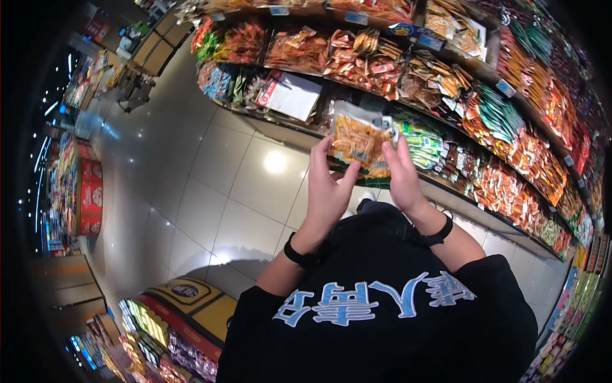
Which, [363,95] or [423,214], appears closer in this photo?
[423,214]

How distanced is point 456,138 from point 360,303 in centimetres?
90.5

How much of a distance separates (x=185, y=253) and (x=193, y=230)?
296 mm

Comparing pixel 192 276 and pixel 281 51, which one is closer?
pixel 281 51

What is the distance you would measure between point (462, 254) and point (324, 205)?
0.916ft

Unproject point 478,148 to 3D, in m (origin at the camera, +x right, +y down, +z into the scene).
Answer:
(0.797, -0.210, 0.726)

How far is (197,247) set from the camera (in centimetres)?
159.6

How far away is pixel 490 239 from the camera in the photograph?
51.36 inches

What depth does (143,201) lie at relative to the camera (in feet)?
5.161

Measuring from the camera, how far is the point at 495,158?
0.691 metres

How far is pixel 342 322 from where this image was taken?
7.63 inches

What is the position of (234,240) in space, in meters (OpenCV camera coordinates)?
(-0.756, 0.448, 1.607)

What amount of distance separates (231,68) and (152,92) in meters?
2.072

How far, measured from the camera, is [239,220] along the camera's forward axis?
1.623 meters

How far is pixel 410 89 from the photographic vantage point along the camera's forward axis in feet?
2.065

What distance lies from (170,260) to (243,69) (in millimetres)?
1974

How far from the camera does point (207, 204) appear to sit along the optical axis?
161.1 centimetres

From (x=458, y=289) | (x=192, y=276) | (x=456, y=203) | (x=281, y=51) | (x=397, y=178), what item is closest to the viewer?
(x=458, y=289)

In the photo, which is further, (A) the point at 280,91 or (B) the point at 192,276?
(B) the point at 192,276

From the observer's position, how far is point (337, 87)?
857 millimetres

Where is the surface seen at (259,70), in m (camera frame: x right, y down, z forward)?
(-0.321, -0.646, 0.879)

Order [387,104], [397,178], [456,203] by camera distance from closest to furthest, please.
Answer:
1. [397,178]
2. [387,104]
3. [456,203]

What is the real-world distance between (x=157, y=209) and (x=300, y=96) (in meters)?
1.941
